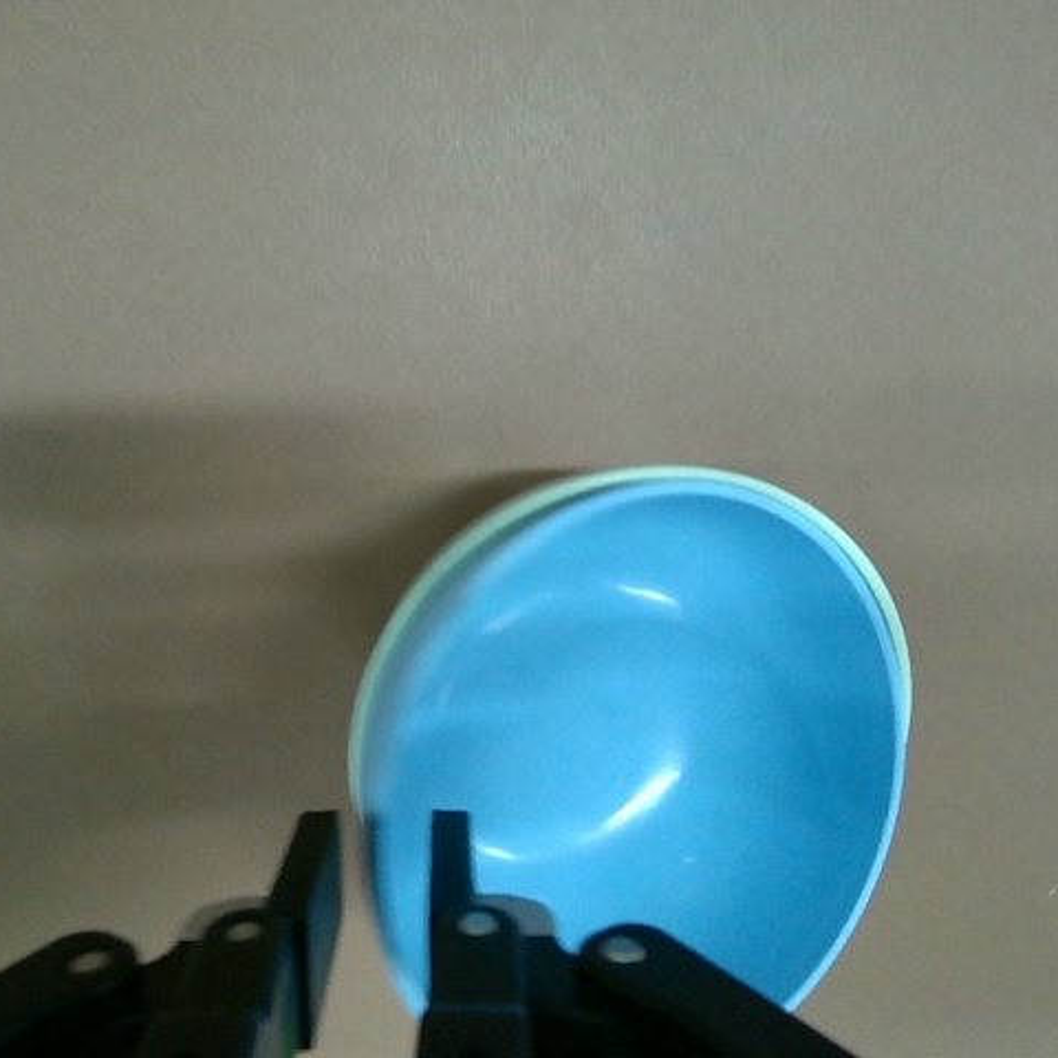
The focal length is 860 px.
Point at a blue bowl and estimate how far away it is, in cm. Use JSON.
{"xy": [644, 671], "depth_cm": 22.0}
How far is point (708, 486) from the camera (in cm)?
18.5
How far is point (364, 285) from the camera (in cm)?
21.3
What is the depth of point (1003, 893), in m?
0.295
